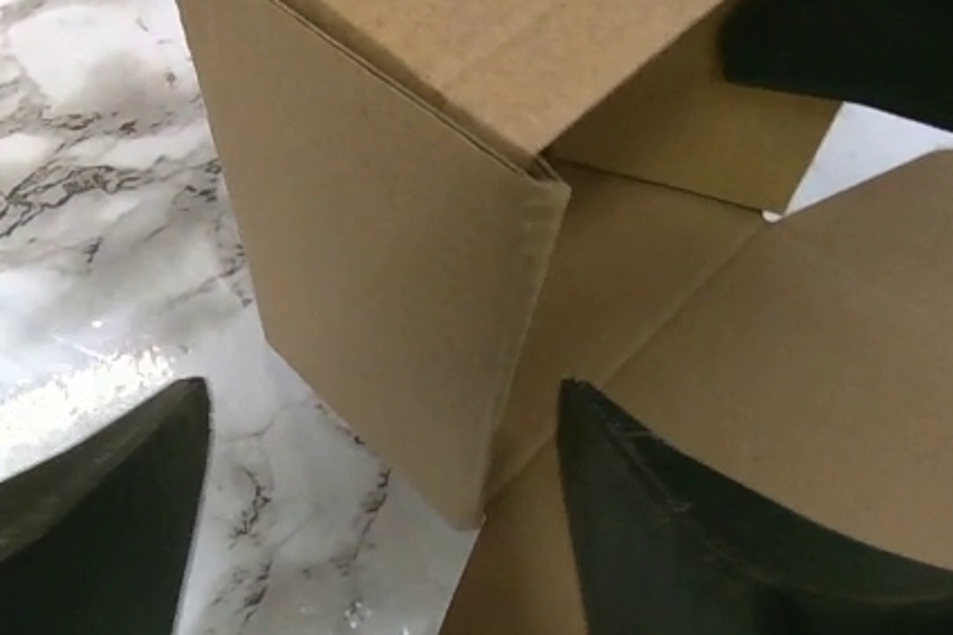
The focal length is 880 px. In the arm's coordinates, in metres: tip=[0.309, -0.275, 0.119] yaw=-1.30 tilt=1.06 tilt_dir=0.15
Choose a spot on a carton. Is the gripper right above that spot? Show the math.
Carton: pixel (505, 182)
Spot straight below the gripper: (376, 405)
Gap right in the image ≈ 0.002 m
Gap up in the image ≈ 0.019 m
Image right, in the arm's axes = (cos(yaw), sin(yaw)) = (cos(-1.30), sin(-1.30)) = (0.267, -0.964)
Image up, in the arm's axes = (-sin(yaw), cos(yaw)) = (0.964, 0.267)
Move = gap right × image right + gap up × image up = 0.002 × (0.267, -0.964) + 0.019 × (0.964, 0.267) = (0.019, 0.003) m
New position = tip + move = (0.309, -0.275) + (0.019, 0.003) = (0.328, -0.272) m
Length of the move = √(0.019² + 0.003²) = 0.019 m
Lined up (within 0.02 m)? 0.019 < 0.02, so yes
